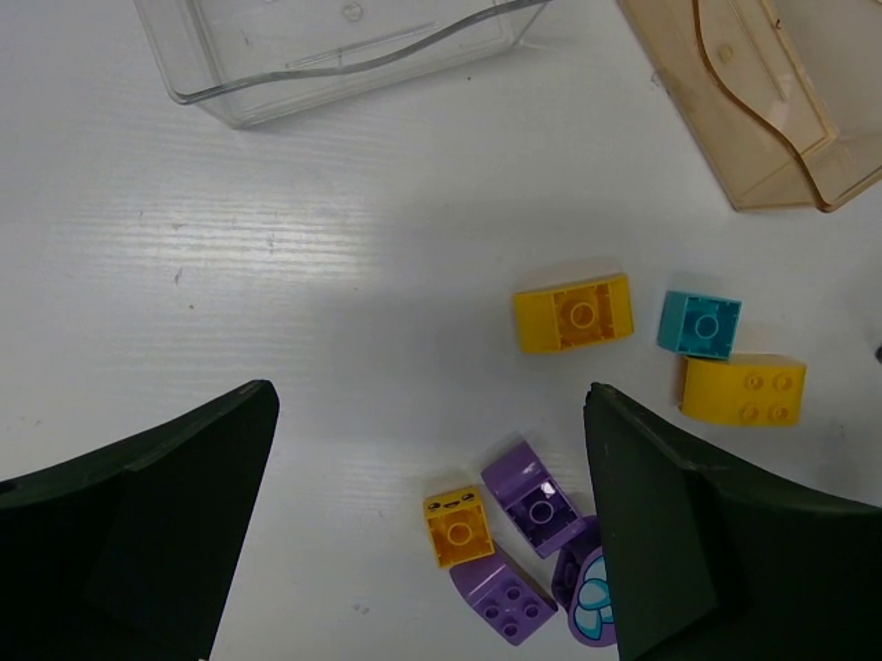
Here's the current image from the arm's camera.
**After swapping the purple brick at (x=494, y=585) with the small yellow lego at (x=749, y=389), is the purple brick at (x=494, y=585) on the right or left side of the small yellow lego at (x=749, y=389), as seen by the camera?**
right

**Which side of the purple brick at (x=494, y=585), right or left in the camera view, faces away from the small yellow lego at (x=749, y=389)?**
left

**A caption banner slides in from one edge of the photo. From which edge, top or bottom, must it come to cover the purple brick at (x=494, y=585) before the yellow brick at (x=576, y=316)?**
bottom

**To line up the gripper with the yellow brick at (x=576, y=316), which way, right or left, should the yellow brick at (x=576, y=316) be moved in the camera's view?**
left

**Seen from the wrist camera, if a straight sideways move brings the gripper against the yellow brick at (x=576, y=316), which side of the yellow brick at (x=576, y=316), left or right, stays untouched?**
right

